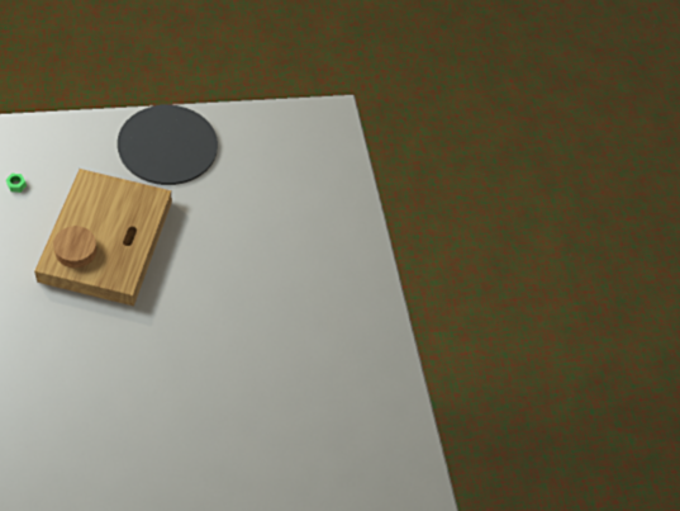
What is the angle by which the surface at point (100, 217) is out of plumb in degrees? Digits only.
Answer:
90
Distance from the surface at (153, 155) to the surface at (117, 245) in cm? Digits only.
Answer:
12.1
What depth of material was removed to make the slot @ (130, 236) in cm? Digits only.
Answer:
1.6
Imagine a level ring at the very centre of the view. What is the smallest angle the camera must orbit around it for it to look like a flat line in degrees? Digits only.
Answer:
56
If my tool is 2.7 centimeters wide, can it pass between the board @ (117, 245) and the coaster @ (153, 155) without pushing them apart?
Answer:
No.
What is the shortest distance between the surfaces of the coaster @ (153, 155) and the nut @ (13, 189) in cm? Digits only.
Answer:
9.3
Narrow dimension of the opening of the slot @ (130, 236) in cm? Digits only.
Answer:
0.9
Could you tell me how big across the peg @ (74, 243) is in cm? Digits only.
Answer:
3.7
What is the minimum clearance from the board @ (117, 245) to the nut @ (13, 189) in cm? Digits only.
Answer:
4.6
